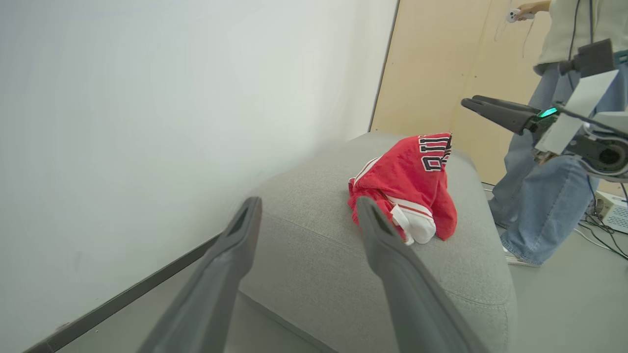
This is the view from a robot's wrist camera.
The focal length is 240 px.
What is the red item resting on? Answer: It is resting on a grey, padded fabric seat.
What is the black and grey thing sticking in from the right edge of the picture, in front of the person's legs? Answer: A robot arm with a gripper
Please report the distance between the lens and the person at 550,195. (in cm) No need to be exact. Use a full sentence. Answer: The picture puts the person at 550,195 at a depth of 80 cm.
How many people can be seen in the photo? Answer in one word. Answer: One
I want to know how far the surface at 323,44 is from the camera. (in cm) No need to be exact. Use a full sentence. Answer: Relative to the camera, the surface at 323,44 sits at a depth of 108 cm.
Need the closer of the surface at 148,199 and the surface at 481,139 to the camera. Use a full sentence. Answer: In the depth comparison of the surface at 148,199 and the surface at 481,139, the closer one is the surface at 148,199.
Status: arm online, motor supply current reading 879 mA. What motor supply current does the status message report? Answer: The status message reports a motor supply current of 879 mA.
